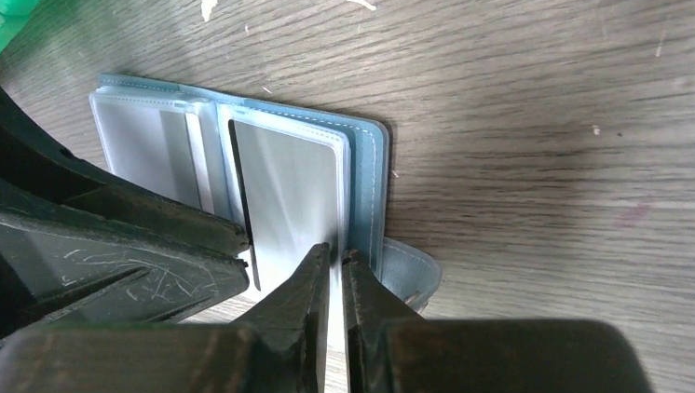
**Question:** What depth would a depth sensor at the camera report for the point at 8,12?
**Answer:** 162 mm.

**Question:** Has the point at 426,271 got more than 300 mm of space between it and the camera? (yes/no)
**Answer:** No.

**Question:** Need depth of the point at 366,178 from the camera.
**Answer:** 130 mm.

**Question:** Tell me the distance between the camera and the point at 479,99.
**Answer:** 107 mm.

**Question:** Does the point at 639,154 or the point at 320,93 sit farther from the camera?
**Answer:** The point at 320,93.

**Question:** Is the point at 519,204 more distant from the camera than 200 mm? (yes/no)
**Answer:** No.

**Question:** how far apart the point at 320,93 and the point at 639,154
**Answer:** 90 mm.

